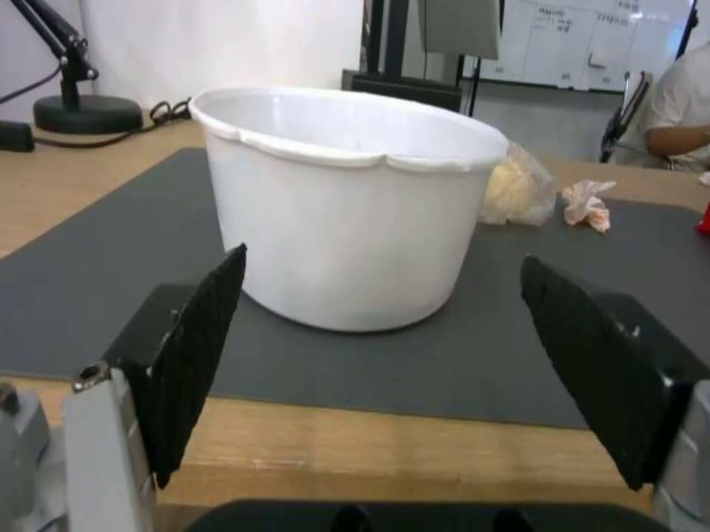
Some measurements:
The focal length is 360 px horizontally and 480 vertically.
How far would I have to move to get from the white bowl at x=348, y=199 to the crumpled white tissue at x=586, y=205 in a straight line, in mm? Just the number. 384
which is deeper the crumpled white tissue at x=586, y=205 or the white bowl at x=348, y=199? crumpled white tissue
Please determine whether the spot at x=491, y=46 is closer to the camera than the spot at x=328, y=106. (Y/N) N.
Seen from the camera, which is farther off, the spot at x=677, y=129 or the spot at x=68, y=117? spot at x=677, y=129
